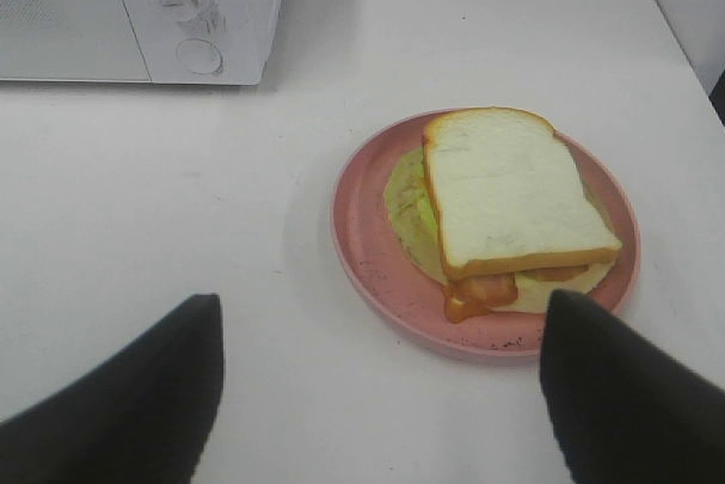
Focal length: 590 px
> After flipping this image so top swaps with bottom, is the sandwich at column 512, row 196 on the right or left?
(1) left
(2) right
2
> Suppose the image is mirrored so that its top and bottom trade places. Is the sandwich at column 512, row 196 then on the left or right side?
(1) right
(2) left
1
